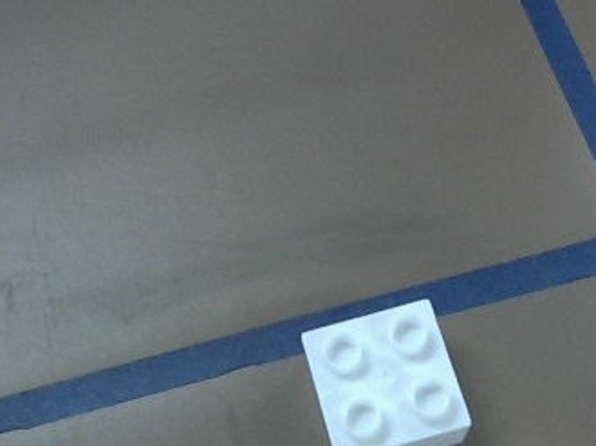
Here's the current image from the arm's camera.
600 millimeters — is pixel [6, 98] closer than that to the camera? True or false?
True
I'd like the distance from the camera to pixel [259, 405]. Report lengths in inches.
8.3 inches or so.
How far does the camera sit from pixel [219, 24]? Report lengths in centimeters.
Pixel [219, 24] sits about 26.5 centimeters away.
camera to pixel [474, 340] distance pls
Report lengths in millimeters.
I'd estimate 214 millimeters.
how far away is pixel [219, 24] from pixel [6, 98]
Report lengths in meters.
About 0.068 meters apart.
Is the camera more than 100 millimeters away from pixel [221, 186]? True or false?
True
